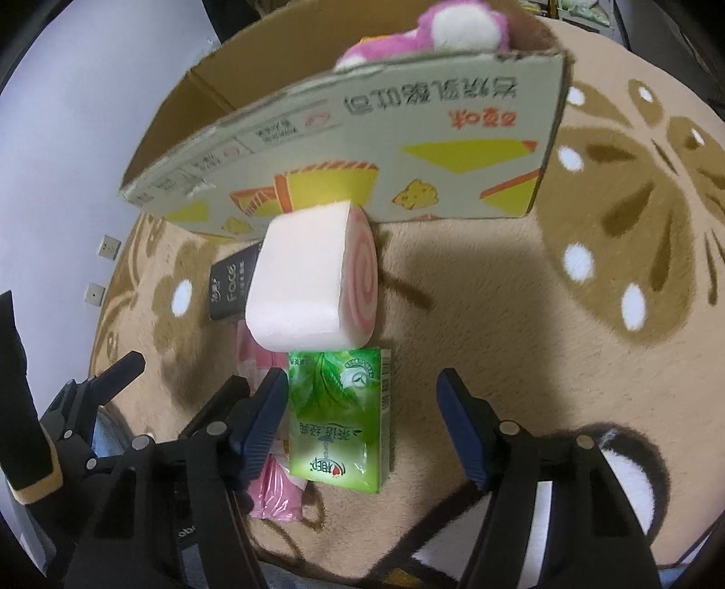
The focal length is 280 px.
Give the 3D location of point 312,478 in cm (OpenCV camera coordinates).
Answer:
(-2.6, 9.4, 12.4)

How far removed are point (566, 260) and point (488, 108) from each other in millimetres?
102

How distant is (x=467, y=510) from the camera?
11.7cm

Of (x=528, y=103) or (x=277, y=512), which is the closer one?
(x=528, y=103)

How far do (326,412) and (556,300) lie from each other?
0.135 metres

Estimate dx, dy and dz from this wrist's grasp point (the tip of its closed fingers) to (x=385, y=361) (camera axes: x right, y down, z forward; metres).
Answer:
(0.011, -0.006, 0.006)

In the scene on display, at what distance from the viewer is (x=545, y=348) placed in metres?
0.123

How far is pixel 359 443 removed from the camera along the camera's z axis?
0.392 ft

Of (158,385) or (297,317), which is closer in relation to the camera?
(297,317)

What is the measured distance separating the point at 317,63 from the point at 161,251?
26.2 cm

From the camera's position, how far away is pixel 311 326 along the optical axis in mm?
114

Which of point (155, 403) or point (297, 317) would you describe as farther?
point (155, 403)

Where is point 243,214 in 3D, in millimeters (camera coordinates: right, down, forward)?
(-75, -54, 160)

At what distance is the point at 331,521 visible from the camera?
140 mm

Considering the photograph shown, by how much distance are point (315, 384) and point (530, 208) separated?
149 mm

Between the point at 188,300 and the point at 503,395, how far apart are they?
25.7cm

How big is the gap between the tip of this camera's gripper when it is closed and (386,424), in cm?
2.9

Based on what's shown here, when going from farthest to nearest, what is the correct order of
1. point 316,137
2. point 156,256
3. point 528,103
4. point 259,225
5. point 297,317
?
point 156,256 → point 259,225 → point 297,317 → point 316,137 → point 528,103

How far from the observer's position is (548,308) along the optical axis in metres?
0.126

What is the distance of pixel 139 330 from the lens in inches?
9.54

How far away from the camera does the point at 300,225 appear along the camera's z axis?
0.447ft

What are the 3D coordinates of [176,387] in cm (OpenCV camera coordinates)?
(-16.9, 8.0, 20.5)

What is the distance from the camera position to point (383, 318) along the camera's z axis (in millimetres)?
158

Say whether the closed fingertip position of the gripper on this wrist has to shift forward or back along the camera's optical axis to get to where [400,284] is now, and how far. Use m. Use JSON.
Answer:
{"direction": "forward", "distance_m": 0.030}

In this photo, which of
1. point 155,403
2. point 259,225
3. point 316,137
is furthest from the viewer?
point 155,403

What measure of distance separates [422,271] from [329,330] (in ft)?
0.232

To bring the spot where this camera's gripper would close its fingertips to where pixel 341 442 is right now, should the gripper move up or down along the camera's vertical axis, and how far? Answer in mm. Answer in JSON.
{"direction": "down", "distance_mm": 32}
